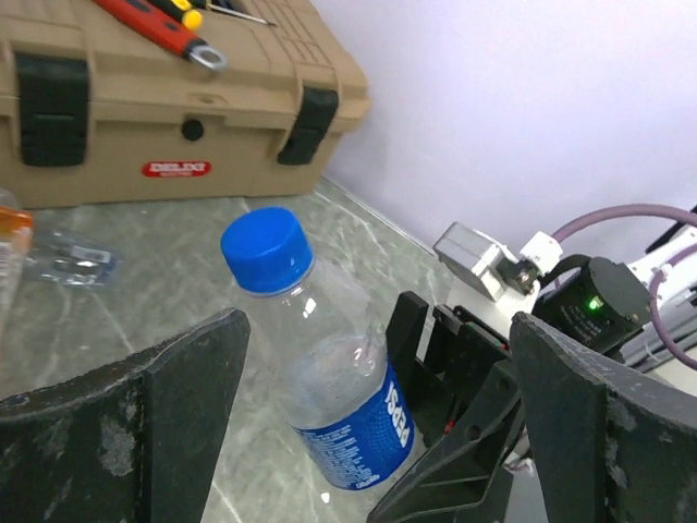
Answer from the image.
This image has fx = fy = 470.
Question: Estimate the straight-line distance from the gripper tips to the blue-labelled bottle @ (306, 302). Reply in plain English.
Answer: The blue-labelled bottle lies roughly 1.8 inches from the fingertips.

